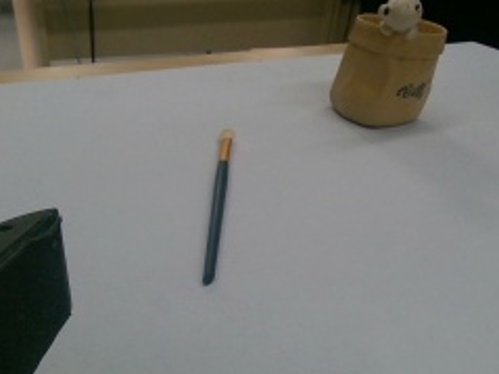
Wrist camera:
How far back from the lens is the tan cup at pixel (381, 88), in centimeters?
35.9 cm
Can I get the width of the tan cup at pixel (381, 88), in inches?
3.1 in
